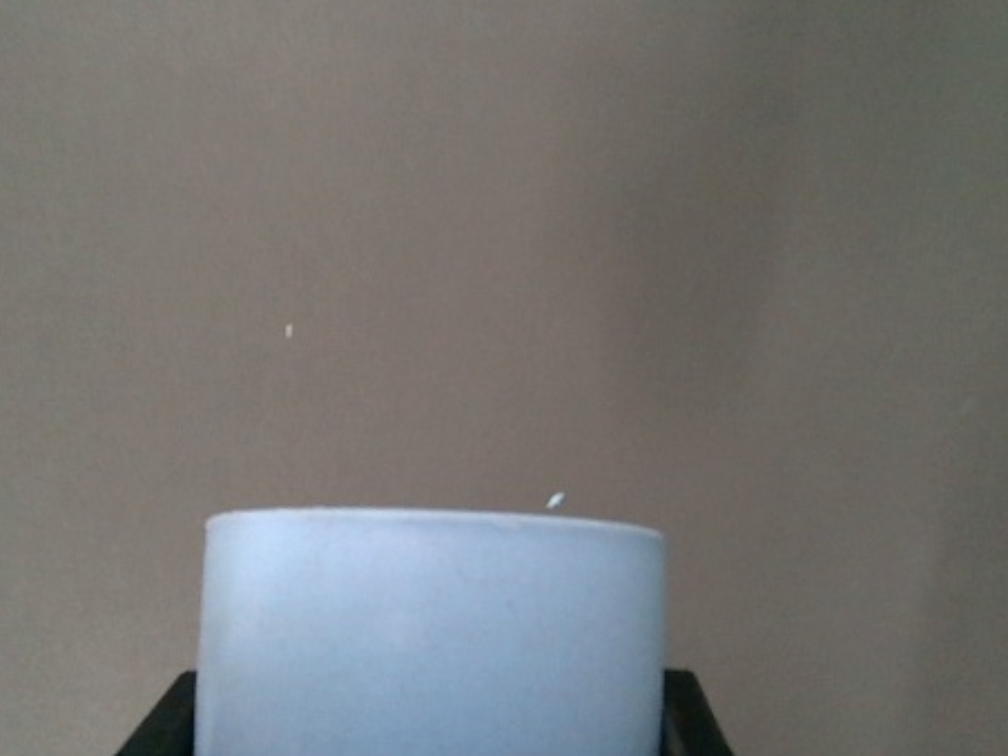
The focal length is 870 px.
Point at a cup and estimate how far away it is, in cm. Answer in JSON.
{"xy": [433, 683], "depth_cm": 10.4}
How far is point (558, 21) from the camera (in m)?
0.423
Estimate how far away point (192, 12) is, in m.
0.410
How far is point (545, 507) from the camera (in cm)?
43.7
